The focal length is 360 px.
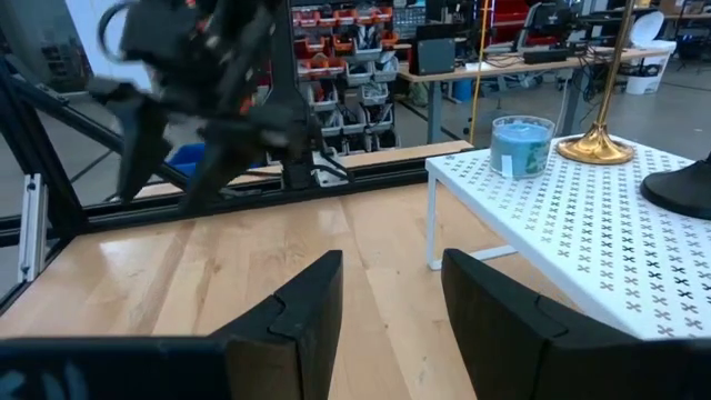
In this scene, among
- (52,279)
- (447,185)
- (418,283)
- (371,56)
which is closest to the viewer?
(447,185)

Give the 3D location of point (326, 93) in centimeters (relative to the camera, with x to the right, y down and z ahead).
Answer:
(-17.9, -63.2, 212.0)

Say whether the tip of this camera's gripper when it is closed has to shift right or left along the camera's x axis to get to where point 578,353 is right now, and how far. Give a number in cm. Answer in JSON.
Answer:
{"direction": "right", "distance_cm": 2.0}

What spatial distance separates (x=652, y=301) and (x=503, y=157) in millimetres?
164

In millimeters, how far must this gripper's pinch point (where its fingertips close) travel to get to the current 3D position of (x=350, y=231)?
404

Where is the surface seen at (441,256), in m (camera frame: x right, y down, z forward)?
(0.106, 0.069, 0.446)

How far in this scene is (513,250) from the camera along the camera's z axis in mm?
444

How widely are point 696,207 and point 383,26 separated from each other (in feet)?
6.727

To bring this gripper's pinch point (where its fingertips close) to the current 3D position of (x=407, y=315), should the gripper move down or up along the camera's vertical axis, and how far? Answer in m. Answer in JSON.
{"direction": "down", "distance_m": 0.098}

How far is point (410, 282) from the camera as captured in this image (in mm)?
408

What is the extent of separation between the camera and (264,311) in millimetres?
67

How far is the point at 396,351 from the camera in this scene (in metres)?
0.327

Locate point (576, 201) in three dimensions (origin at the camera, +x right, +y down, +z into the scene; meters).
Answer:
(0.170, 0.001, 0.276)

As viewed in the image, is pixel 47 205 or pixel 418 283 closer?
pixel 418 283

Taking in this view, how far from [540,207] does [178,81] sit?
0.298 metres

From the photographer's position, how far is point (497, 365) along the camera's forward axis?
7.2 centimetres

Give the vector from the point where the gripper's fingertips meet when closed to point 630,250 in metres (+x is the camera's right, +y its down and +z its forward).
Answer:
(0.158, 0.012, 0.109)

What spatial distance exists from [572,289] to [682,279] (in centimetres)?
5.6

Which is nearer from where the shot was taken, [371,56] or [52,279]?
[52,279]

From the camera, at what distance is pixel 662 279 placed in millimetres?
194

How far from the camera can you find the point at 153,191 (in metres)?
0.651

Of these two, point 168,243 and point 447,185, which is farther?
point 168,243

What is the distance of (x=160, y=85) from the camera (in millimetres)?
289

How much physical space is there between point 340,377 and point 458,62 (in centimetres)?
230.8

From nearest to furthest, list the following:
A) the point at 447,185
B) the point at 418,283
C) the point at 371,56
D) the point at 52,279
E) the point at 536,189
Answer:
the point at 536,189 → the point at 447,185 → the point at 418,283 → the point at 52,279 → the point at 371,56

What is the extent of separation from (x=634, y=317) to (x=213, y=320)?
0.358m

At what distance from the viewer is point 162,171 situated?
0.535m
